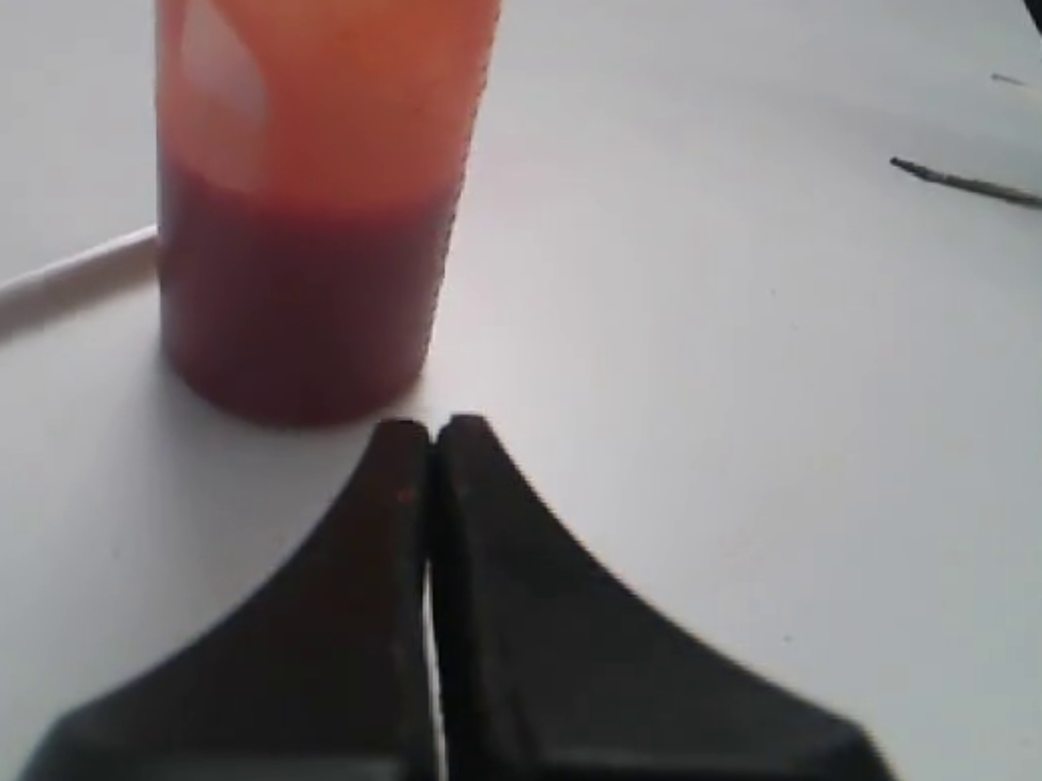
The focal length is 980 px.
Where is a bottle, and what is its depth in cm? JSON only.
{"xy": [313, 111], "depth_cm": 17.8}
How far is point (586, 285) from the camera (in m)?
0.30
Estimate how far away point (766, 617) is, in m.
0.22
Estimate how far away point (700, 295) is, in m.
0.30
